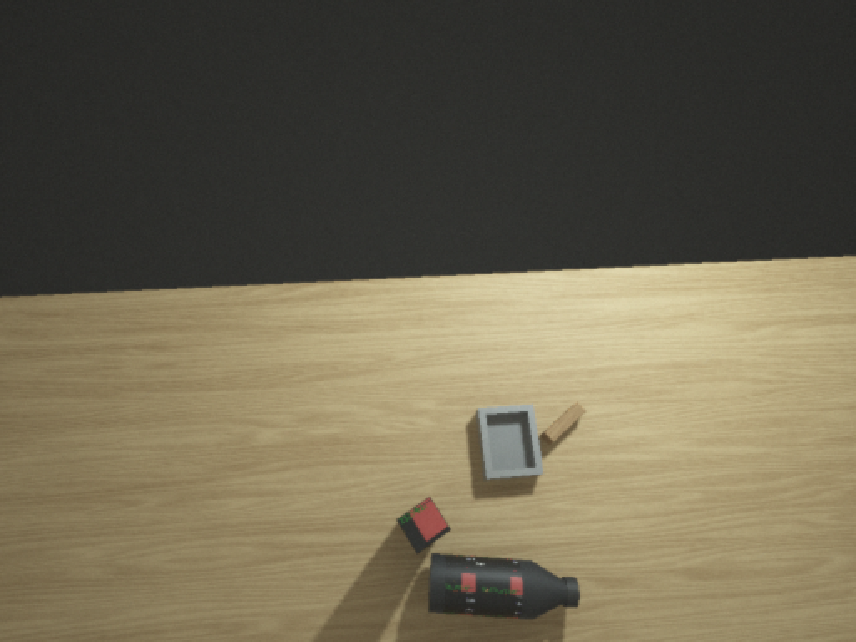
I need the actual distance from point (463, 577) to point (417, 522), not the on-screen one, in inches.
4.3
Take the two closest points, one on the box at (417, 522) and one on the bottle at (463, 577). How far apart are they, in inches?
0.5
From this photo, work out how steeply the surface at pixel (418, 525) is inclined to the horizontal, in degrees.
0
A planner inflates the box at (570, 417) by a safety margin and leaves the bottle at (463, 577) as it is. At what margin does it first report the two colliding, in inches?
5.3
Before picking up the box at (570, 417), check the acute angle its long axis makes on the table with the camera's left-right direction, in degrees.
41
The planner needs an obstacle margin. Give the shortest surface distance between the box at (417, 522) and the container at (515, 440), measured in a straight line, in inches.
2.8
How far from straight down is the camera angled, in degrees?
21
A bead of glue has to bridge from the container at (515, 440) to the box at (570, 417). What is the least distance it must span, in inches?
0.3
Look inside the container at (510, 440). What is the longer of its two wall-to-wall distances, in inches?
2.6
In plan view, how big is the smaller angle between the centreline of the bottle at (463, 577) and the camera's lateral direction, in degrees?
4
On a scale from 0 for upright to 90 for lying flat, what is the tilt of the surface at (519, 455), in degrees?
90
